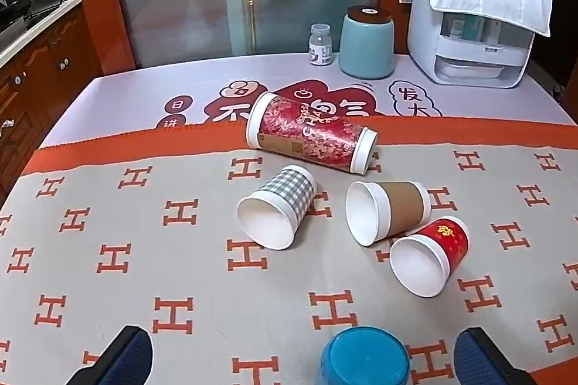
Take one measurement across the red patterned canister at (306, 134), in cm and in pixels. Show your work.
True size ≈ 17.6 cm
Edge pixels: (249, 116), (371, 155)
Apparent size = √((371 − 249)² + (155 − 116)²) = 128 px
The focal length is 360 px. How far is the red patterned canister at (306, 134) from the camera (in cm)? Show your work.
Depth = focal length × true size ÷ apparent size = 360 × 17.6 ÷ 128 = 49.5 cm
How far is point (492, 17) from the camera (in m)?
0.52
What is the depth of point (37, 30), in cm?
127.1
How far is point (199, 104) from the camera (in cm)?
64.3
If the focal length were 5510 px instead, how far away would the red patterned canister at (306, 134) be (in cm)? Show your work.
Depth = focal length × true size ÷ apparent size = 5510 × 17.6 ÷ 128 = 757.6 cm
